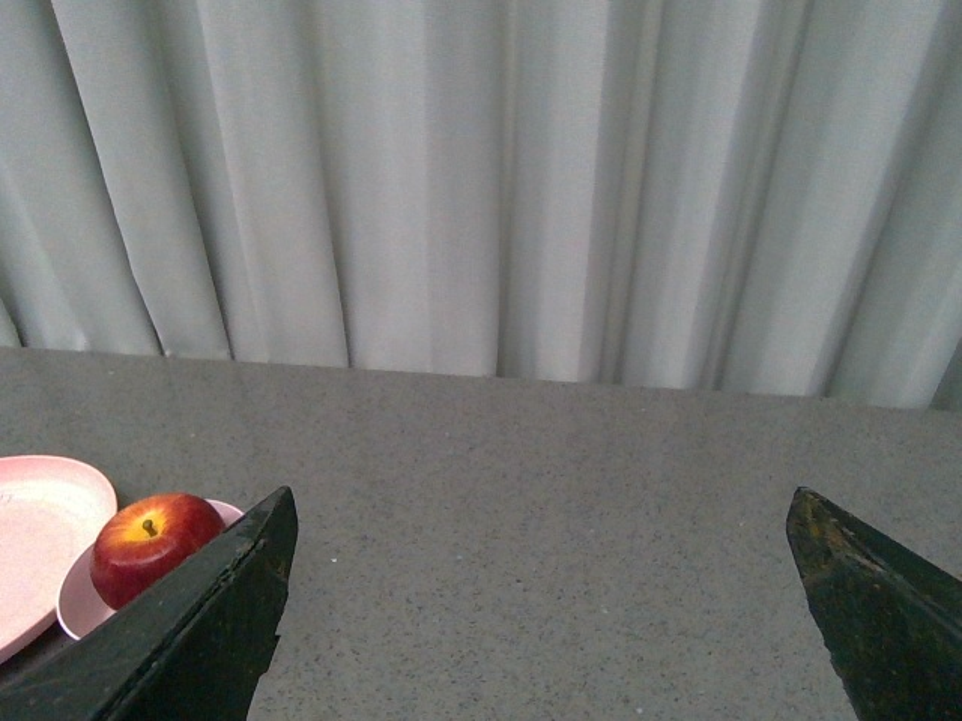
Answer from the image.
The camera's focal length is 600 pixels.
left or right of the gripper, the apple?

Left.

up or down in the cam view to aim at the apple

Down.

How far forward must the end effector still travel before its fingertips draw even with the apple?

177 mm.

